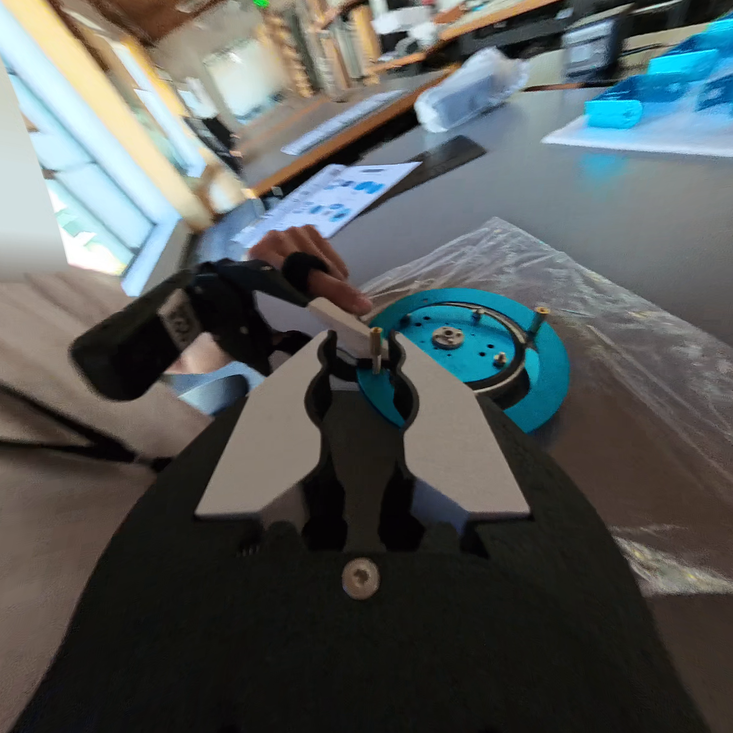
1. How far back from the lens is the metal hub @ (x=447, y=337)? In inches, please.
7.7 in.
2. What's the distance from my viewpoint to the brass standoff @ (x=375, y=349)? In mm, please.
177 mm.
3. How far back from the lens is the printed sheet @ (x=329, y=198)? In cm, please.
58.4 cm.
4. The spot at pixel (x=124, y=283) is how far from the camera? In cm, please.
282.2 cm.
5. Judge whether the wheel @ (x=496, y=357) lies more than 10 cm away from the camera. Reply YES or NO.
YES.
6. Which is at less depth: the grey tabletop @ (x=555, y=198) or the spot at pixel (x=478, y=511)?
The spot at pixel (x=478, y=511).
